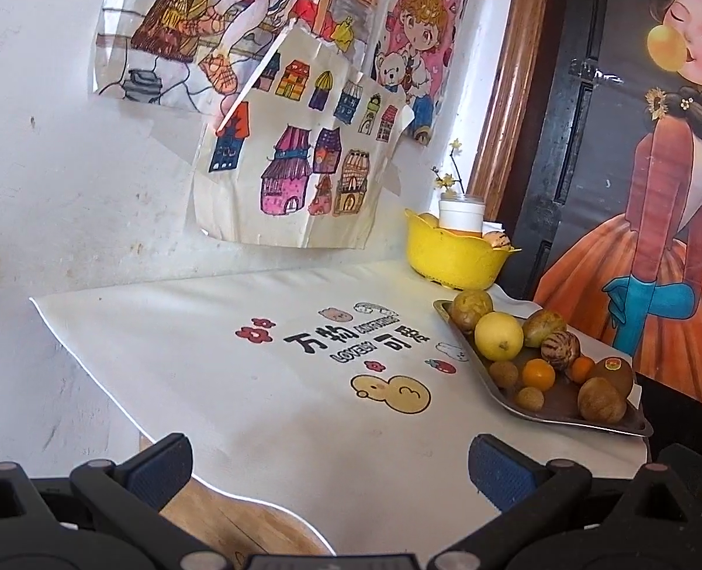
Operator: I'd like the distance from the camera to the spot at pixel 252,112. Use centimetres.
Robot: Looks like 43.8 centimetres.
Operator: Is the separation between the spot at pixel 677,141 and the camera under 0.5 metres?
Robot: No
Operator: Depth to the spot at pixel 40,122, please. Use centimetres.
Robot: 26.2 centimetres from the camera.
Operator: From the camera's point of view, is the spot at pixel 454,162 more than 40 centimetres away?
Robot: Yes
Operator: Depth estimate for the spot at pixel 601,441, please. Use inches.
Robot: Roughly 13.0 inches.
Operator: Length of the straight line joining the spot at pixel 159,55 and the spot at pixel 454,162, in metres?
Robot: About 0.624 metres, straight-line.
